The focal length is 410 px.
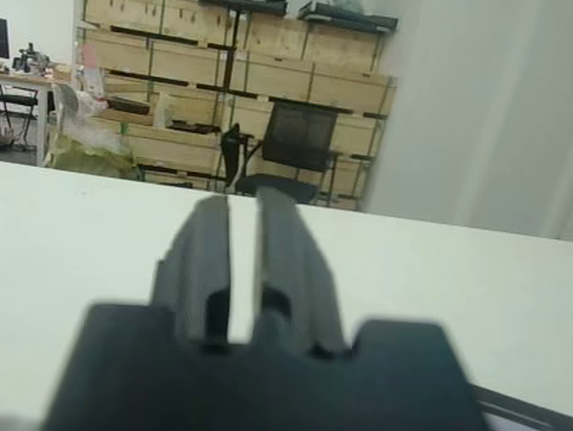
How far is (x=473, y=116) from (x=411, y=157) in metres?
0.369

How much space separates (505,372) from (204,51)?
2540 mm

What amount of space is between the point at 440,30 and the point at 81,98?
2033 mm

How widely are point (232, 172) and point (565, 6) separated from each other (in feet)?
6.170

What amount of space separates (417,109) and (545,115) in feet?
2.086

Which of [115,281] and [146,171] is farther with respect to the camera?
[146,171]

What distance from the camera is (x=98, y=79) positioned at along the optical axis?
2495 mm

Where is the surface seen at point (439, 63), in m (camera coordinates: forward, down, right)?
(2.392, -0.820, 0.820)

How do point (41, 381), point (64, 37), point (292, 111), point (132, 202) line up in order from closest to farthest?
point (41, 381) < point (132, 202) < point (292, 111) < point (64, 37)

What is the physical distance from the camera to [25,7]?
3.035 metres

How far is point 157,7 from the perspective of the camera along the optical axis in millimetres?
2444

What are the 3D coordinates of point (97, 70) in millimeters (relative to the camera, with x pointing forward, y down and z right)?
(2507, -908, -1182)

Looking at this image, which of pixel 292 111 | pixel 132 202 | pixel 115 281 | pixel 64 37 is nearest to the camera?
pixel 115 281

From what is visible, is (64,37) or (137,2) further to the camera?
(64,37)

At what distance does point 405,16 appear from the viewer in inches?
95.54

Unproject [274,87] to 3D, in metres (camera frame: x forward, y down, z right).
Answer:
(2.544, -0.773, -0.076)

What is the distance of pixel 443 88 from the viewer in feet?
7.934

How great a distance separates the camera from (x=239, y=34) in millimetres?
2484

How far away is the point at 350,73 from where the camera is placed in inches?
100.17

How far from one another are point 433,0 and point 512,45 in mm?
465

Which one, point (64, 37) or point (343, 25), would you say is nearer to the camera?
point (343, 25)

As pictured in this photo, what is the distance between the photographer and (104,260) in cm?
34.0

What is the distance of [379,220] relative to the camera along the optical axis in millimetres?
654
